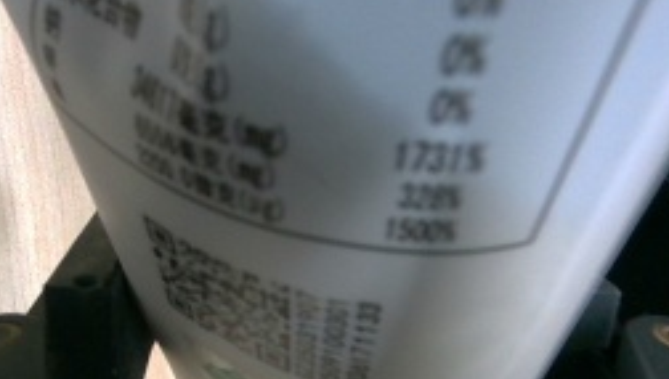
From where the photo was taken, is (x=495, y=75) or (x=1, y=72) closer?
(x=495, y=75)

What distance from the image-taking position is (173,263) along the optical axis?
0.062 meters

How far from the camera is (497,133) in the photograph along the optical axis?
0.148 feet

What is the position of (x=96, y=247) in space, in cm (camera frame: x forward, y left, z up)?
(8.2, 3.5, -0.9)

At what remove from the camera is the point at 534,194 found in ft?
0.160

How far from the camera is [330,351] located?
0.064 metres

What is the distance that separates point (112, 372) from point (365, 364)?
33 millimetres

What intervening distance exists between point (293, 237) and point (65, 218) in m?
0.139

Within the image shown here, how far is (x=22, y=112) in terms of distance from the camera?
15.6 cm

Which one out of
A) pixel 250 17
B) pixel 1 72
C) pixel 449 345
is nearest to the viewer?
pixel 250 17

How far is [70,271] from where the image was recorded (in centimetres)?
7.4

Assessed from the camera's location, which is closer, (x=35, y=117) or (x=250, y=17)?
(x=250, y=17)

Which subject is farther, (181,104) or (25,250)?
(25,250)

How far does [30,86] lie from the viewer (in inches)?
6.24

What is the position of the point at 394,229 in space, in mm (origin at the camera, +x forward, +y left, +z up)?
(51, -5, -3)

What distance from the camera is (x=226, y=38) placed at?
0.043 metres

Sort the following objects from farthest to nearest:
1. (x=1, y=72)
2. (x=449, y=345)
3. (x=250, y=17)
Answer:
(x=1, y=72)
(x=449, y=345)
(x=250, y=17)

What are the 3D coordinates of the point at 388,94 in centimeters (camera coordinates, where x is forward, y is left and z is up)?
(4.3, -0.4, 0.7)

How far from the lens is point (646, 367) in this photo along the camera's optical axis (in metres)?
0.072

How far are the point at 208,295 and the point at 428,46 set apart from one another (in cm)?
3.7

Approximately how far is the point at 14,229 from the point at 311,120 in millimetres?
141
